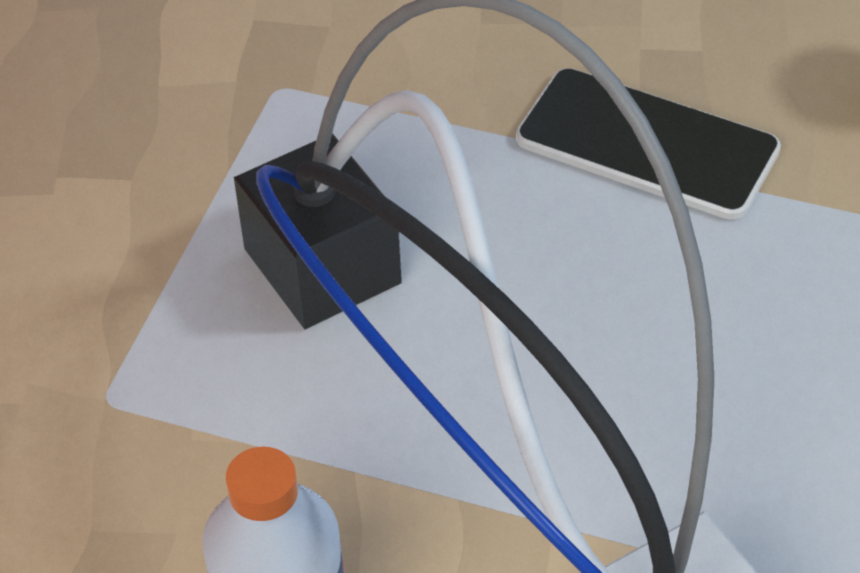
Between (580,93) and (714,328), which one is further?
(580,93)

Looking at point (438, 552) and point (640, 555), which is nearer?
point (640, 555)

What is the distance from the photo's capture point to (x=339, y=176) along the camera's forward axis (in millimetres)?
970

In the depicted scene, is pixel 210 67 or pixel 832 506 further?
pixel 210 67

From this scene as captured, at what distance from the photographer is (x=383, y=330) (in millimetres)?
1100

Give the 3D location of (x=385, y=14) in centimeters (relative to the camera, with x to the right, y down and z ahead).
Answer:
(-2.8, -17.4, 126.9)

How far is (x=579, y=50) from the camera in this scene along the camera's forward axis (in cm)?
81.9

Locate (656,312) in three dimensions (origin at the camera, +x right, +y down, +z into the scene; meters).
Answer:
(0.126, 0.015, 1.103)

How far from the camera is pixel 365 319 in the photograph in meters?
0.869

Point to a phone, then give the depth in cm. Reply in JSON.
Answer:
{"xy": [688, 136], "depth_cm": 117.9}

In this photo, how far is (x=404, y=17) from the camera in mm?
903

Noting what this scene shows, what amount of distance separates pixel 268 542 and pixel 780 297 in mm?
382

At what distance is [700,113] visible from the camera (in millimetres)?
1192

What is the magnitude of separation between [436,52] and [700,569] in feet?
1.467

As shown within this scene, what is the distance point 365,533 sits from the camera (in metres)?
1.014

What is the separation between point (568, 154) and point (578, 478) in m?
0.227

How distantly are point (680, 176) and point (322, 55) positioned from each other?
0.246m

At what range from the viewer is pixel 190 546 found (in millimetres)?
1012
